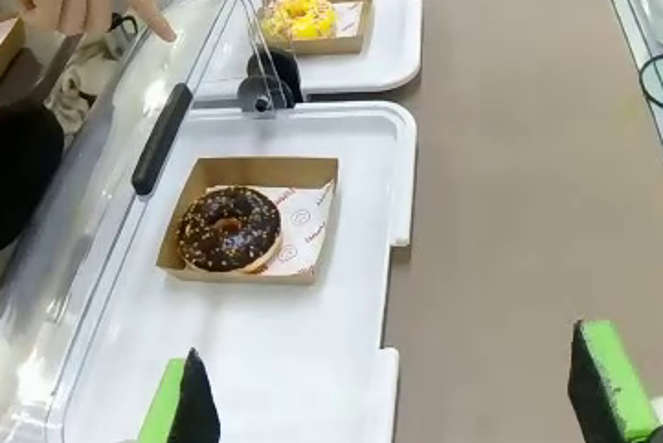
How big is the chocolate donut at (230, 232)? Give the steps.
True span: about 9.0 cm
Edge pixels: (179, 228), (280, 228)
Span in the image = 280 - 179 = 101 px
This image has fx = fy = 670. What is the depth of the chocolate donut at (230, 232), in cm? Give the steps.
Depth = focal length * true span / span in the image = 670 * 9.0 / 101 = 59.7 cm
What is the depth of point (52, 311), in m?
0.342
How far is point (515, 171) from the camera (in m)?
0.607
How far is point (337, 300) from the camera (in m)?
0.532
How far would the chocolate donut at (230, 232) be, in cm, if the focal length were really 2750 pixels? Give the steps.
Depth = focal length * true span / span in the image = 2750 * 9.0 / 101 = 245.0 cm
